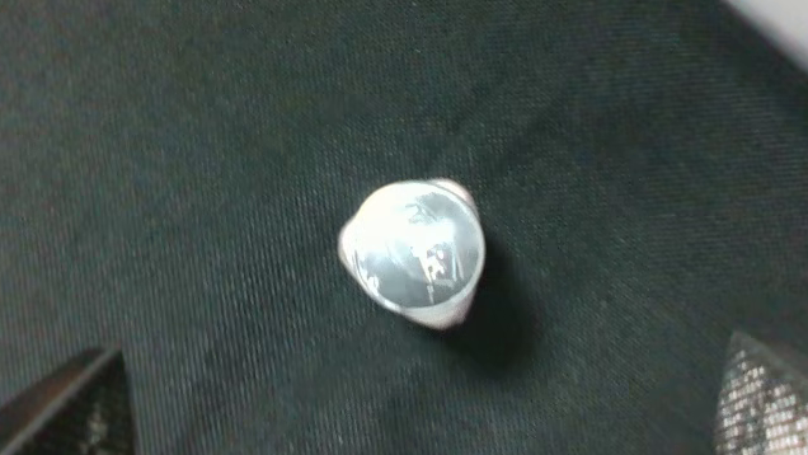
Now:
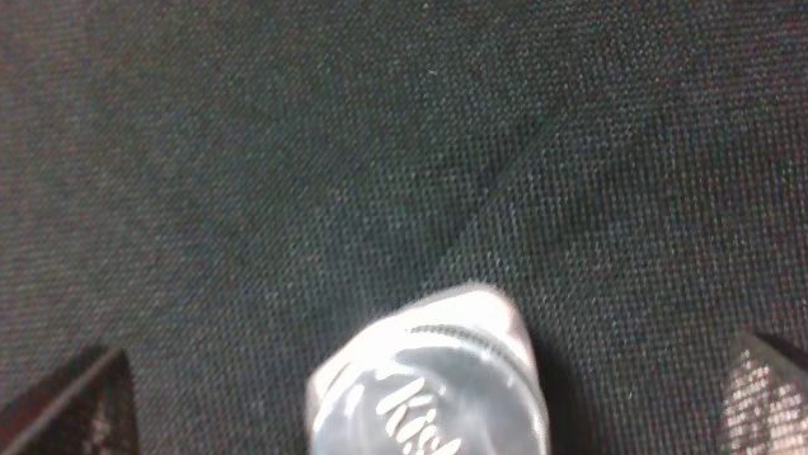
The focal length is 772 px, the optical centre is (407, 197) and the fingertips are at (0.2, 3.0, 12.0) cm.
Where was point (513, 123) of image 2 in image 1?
[472, 88]
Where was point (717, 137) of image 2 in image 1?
[607, 103]
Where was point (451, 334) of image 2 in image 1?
[438, 188]
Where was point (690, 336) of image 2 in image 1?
[585, 236]
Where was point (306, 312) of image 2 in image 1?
[326, 211]
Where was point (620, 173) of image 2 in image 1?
[542, 125]
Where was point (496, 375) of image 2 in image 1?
[457, 206]
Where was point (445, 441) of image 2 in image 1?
[429, 237]
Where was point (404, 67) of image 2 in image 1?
[398, 46]
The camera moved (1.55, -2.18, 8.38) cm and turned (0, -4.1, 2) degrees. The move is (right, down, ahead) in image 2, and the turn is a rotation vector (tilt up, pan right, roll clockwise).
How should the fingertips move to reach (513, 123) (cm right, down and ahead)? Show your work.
Same point in image 1: (472, 88)
Lens distortion: small
Corrected for the turn = (472, 88) rotated by (0, 4.1, -2) degrees = (524, 84)
Parallax in y = 84 - 123 = -39 px
Pixels from centre = 84 - 197 = -113 px
Depth = (focal length × move down - pixels from centre × move ahead) / parallax = (772 × (-2.18) - (-113) × 8.38) / (-39) = (-1682.96 - (-946.94)) / (-39) = -736.02 / (-39) = 18.9 cm
Right of the camera = (x - centre x) × depth / focal length = (513 - 407) × 18.9 / 772 = 2.6 cm
Down from the camera = (y - centre y) × depth / focal length = (123 - 197) × 18.9 / 772 = -1.8 cm
Offset = (right, down, depth) - fingertips = (2.6, -1.8, 18.9) - (0.2, 3.0, 12.0) = (2.4, -4.8, 6.9) cm
Between the fingers? no
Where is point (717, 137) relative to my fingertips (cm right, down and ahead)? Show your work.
Same point in image 1: (607, 103)
Lens distortion: small
Corrected for the turn = (607, 103) rotated by (0, 4.1, -2) degrees = (664, 93)
Parallax in x = 664 - 717 = -53 px
Pixels from centre = 664 - 407 = 257 px
Depth = (focal length × move right - pixels from centre × move ahead) / parallax = (772 × 1.55 - 257 × 8.38) / (-53) = (1196.6 - 2153.66) / (-53) = -957.06 / (-53) = 18.1 cm
Right of the camera = (x - centre x) × depth / focal length = (717 - 407) × 18.1 / 772 = 7.3 cm
Down from the camera = (y - centre y) × depth / focal length = (137 - 197) × 18.1 / 772 = -1.4 cm
Offset = (right, down, depth) - fingertips = (7.3, -1.4, 18.1) - (0.2, 3.0, 12.0) = (7.1, -4.4, 6.1) cm
Between the fingers? no
